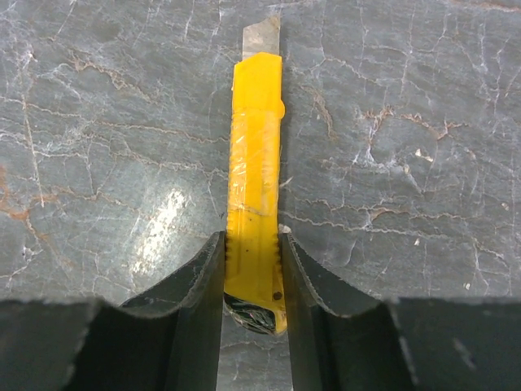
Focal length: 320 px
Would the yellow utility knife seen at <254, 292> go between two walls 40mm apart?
Yep.

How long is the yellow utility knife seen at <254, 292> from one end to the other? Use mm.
147mm.

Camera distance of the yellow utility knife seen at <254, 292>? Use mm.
137mm.

